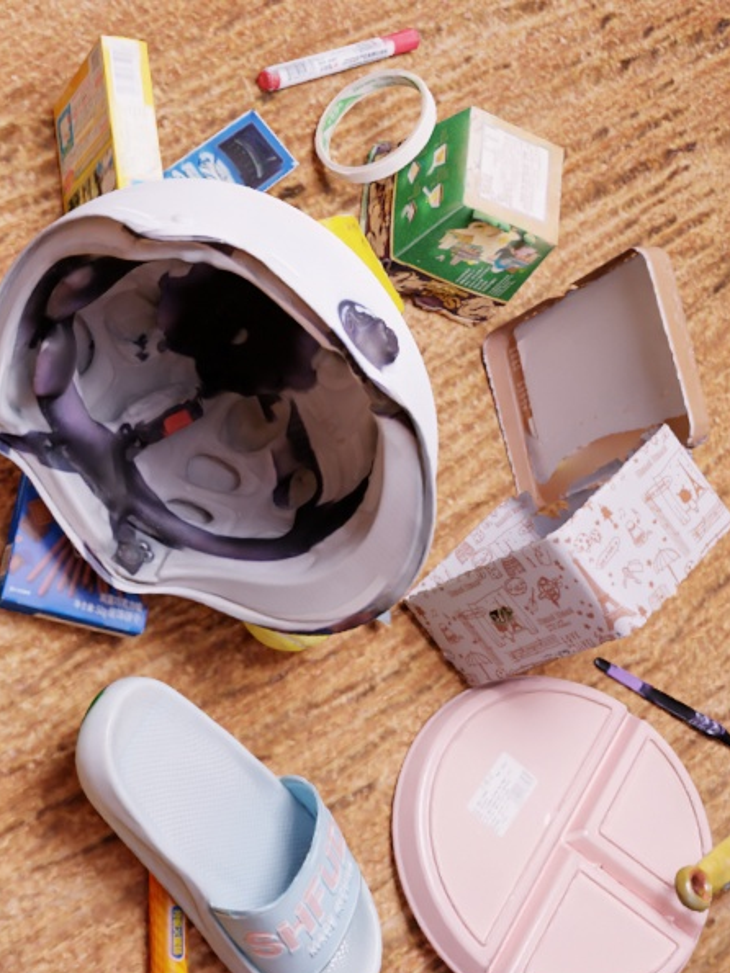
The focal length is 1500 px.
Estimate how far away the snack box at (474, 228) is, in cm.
103.1
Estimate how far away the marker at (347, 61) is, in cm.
106.5
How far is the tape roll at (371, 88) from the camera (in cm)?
102.4
